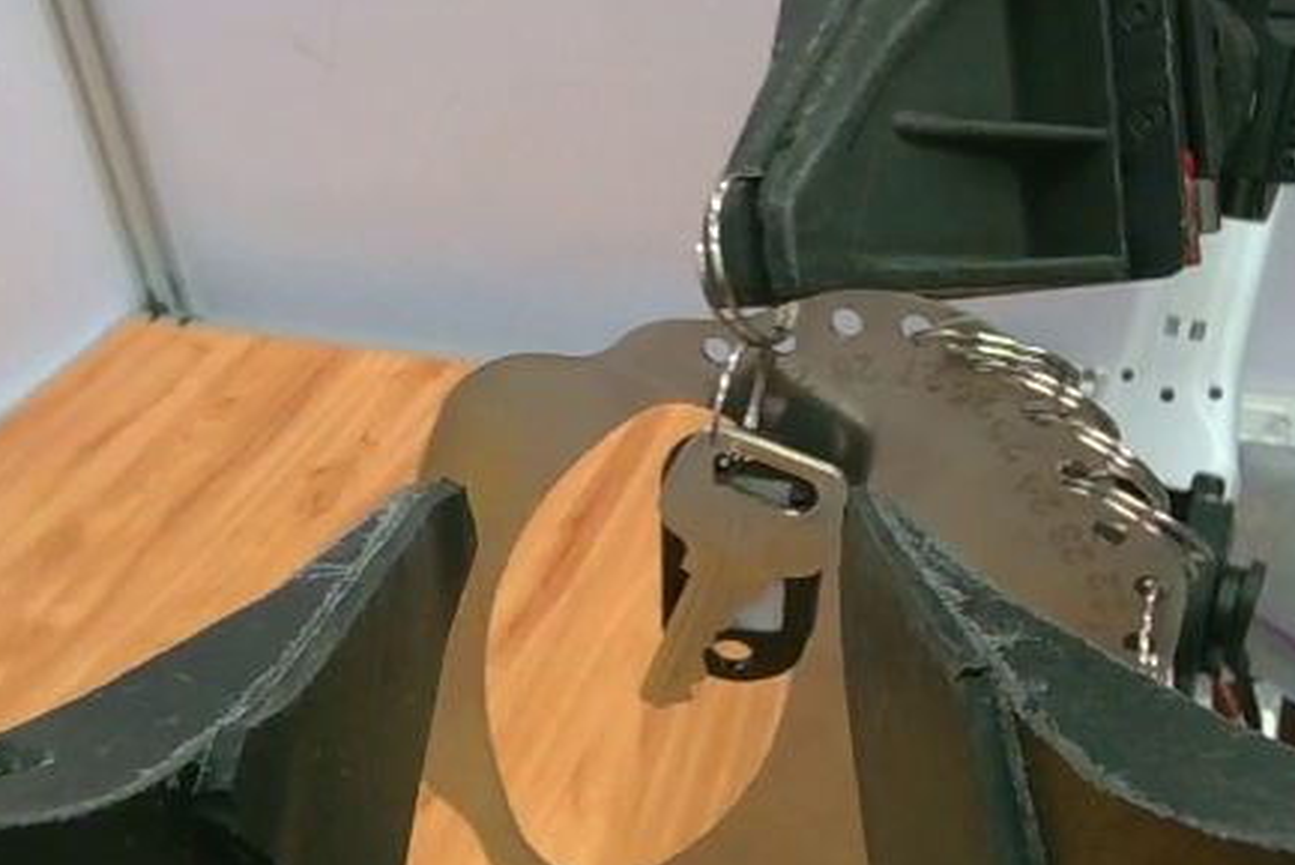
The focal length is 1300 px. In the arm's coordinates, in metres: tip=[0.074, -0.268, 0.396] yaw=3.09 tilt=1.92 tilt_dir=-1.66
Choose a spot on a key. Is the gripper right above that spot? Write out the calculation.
Key: at (755, 498)
Spot straight below the gripper: below the picture
Error right in the picture ≈ 0.013 m
Error up in the picture ≈ 0.014 m
Picture right, in the arm's axes = (cos(yaw), sin(yaw)) = (cos(3.09), sin(3.09)) = (-0.999, 0.052)
Picture up, in the arm's axes = (-sin(yaw), cos(yaw)) = (-0.052, -0.999)
Move = error right × picture right + error up × picture up = 0.013 × (-0.999, 0.052) + 0.014 × (-0.052, -0.999) = (-0.014, -0.013) m
Target = tip + move = (0.074, -0.268) + (-0.014, -0.013) = (0.060, -0.281) m
Length of the move = √((-0.014)² + (-0.013)²) = 0.019 m
Lined up (within 0.02 m)? 0.019 < 0.02, so yes
